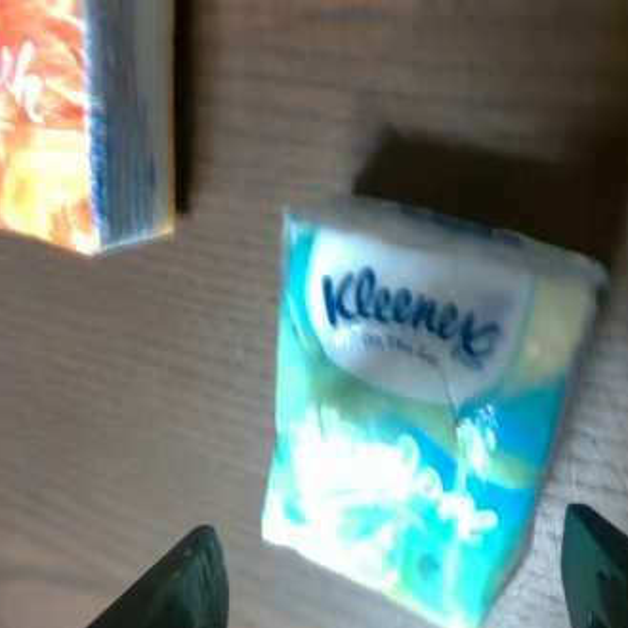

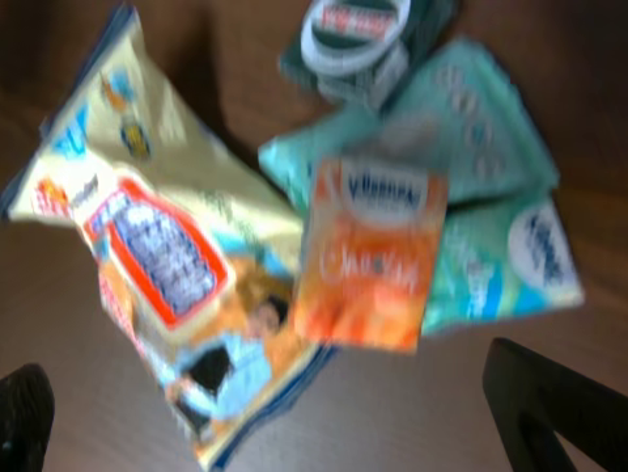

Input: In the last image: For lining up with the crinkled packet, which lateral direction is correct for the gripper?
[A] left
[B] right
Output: A
